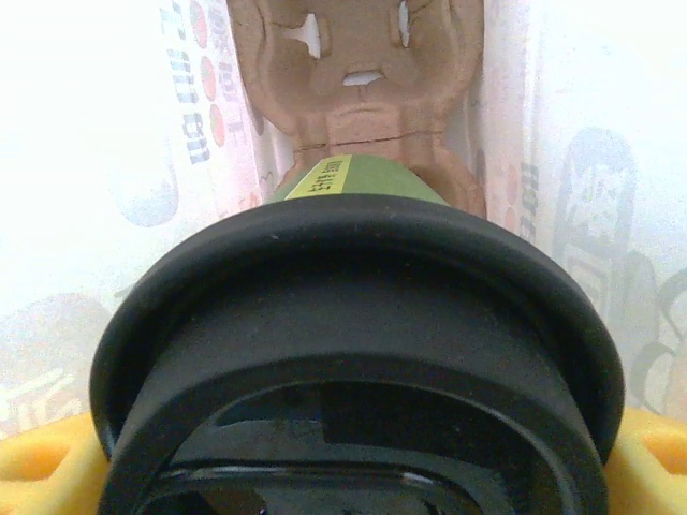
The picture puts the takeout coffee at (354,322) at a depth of 0.06 metres.
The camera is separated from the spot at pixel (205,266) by 0.07 metres.
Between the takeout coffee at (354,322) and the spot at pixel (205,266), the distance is 0.03 metres.
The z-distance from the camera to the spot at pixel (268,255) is 0.07 metres.
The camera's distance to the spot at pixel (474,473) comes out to 0.07 metres.
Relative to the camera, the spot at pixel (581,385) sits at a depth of 0.08 metres.
